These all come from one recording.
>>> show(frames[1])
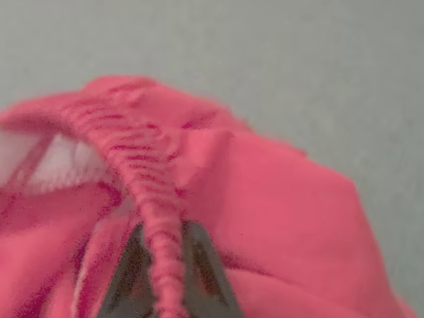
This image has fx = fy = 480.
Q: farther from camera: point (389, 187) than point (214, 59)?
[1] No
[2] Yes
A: [1]
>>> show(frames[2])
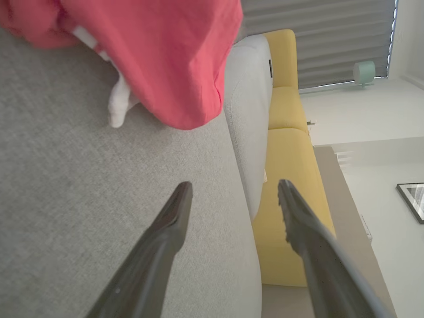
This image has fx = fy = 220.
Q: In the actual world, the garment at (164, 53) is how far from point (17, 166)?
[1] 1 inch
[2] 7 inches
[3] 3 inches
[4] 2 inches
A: [3]
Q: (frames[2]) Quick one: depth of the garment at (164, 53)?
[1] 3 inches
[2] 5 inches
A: [2]
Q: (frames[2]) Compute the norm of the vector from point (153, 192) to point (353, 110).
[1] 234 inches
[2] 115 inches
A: [2]
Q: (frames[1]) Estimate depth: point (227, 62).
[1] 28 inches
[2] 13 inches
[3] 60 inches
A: [2]
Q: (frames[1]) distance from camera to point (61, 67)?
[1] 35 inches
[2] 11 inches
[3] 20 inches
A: [2]
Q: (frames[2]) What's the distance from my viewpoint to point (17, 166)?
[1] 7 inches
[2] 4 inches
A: [2]
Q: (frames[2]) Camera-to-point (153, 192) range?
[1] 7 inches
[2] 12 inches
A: [1]
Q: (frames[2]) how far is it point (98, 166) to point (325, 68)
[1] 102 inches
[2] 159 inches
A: [2]
